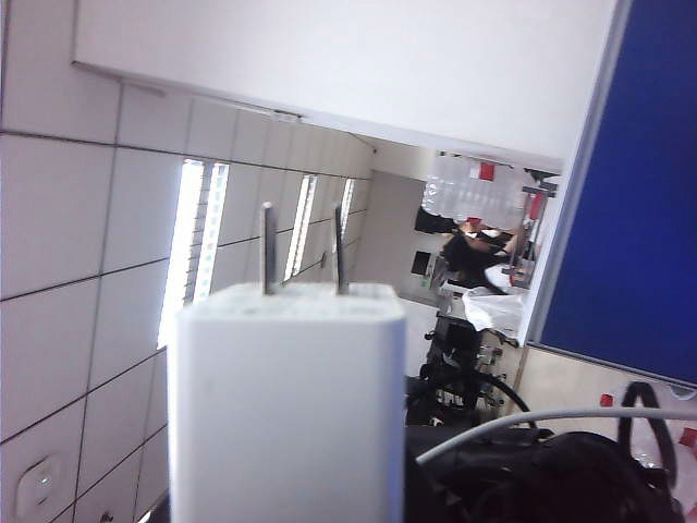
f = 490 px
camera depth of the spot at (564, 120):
164.1 centimeters
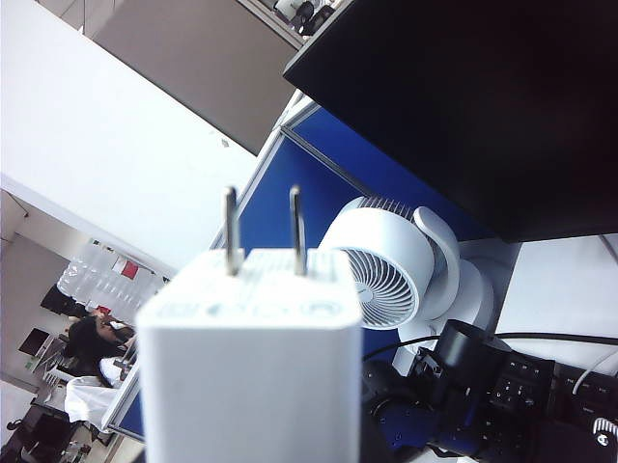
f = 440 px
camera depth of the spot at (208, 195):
190.2 centimeters
